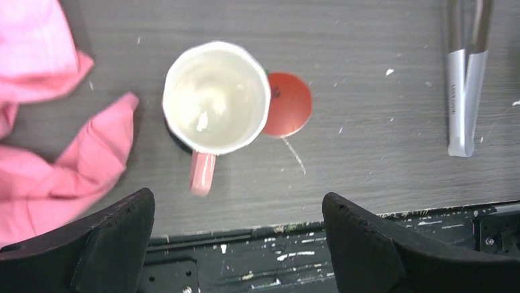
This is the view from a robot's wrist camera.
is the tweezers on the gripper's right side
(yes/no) Yes.
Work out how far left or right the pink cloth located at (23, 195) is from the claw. Should be 0.204 m left.
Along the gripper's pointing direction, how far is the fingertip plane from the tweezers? The tweezers: 0.244 m.
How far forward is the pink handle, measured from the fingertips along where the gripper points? The pink handle is 0.066 m ahead.
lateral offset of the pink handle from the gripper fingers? Something like 0.028 m left.
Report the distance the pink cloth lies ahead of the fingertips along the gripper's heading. 0.069 m from the fingertips.
